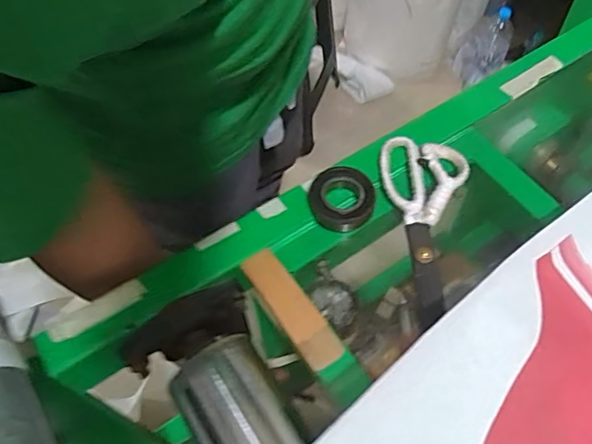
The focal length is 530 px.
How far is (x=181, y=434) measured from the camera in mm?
734

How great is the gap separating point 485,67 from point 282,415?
4.561ft

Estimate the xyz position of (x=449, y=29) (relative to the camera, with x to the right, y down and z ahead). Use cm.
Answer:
(46.6, -58.4, 154.3)

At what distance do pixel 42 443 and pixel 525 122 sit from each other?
2.659 ft

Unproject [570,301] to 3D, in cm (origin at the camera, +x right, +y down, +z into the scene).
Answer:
(21.8, 6.2, 40.5)

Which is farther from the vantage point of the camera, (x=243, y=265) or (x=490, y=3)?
(x=490, y=3)

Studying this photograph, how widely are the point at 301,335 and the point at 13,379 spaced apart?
0.20 metres

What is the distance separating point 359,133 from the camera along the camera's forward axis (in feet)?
5.38

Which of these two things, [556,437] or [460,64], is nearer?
[556,437]

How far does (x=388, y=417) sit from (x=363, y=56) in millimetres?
1524

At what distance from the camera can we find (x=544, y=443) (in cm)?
36.6

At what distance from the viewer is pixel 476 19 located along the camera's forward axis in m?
1.65

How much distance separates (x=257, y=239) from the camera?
468 millimetres

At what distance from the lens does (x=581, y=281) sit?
0.42m

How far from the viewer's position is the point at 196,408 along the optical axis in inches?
16.13

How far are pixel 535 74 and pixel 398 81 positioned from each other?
3.546ft

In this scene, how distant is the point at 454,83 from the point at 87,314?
1505 mm

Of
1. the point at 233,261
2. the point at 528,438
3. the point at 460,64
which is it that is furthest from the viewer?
the point at 460,64

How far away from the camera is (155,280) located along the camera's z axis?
0.45 m

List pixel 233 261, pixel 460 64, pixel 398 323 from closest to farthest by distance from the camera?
pixel 233 261
pixel 398 323
pixel 460 64

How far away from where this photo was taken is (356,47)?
1718 millimetres

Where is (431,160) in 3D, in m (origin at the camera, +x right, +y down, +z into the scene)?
(0.130, -0.058, 0.492)

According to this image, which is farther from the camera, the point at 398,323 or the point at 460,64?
the point at 460,64
